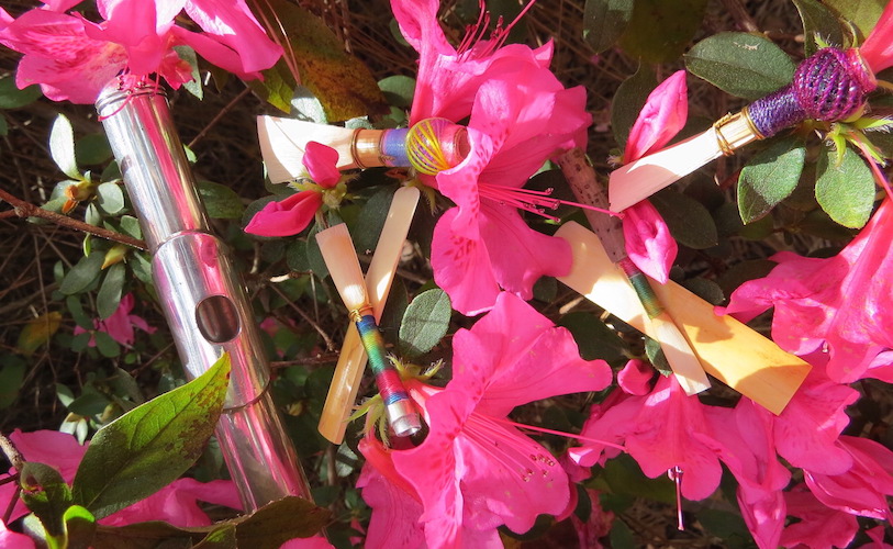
[request] I'd like to know the width of the green leaf at (x=151, y=444). Tell me briefly.
[reply] 2.0 centimeters or so.
[request] If you measured from the camera, would the pink stamen filament at (x=531, y=200) or the purple thread wrapping at (x=813, y=93) be closer? Tell me briefly.
[reply] Should be the purple thread wrapping.
[request] Let's figure out how wide the silver flute at (x=202, y=290) is. Tell me briefly.
[reply] Probably around 2.2 centimeters.
[request] need width of the purple thread wrapping at (x=813, y=93)
Answer in a sentence.
[reply] That'd be about 1.4 centimeters.
[request] Compute the depth of the green leaf at (x=151, y=444) in camera coordinates. Answer in a sentence.
[reply] The green leaf at (x=151, y=444) sits about 23.6 centimeters away.
